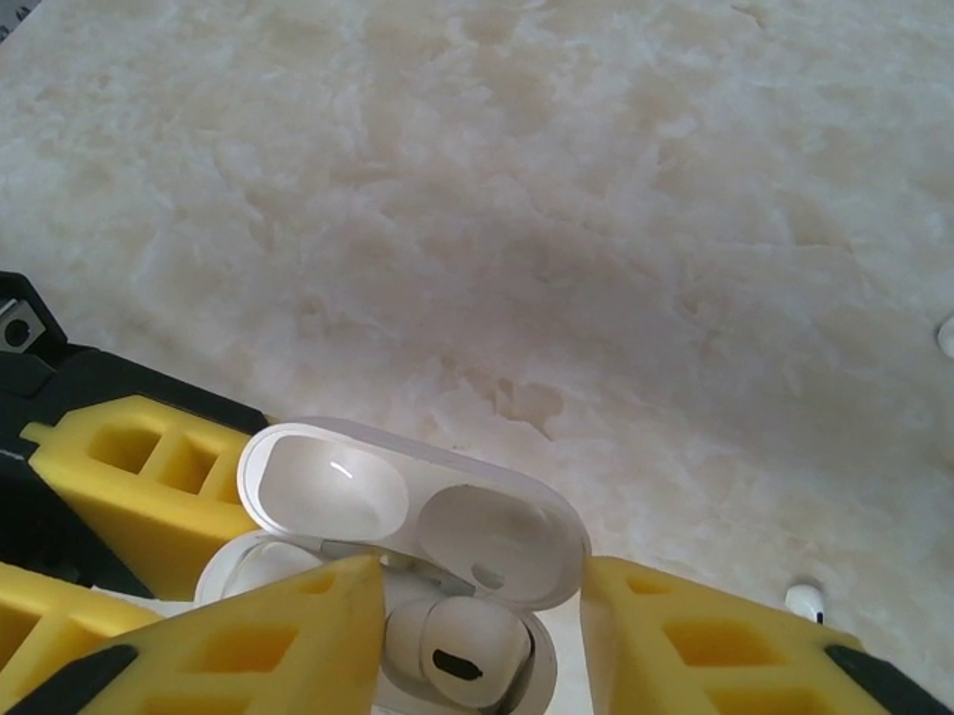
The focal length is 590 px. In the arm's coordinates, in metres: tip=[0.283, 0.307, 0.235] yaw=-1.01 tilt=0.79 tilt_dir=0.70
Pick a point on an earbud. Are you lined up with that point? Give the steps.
Earbud: pixel (458, 644)
Where the gripper would land if lowered straight down: (483, 584)
Gap right in the picture ≈ -0.003 m
Gap up in the picture ≈ -0.009 m
Picture right, in the arm's axes = (cos(yaw), sin(yaw)) = (cos(-1.01), sin(-1.01)) = (0.532, -0.847)
Picture up, in the arm's axes = (-sin(yaw), cos(yaw)) = (0.847, 0.532)
Move = gap right · picture right + gap up · picture up = -0.003 · (0.532, -0.847) + (-0.009) · (0.847, 0.532) = (-0.009, -0.002) m
New position = tip + move = (0.283, 0.307) + (-0.009, -0.002) = (0.274, 0.305) m
Distance to move = √((-0.009)² + (-0.002)²) = 0.009 m
Lined up (within 0.02 m)? 0.009 < 0.02, so yes
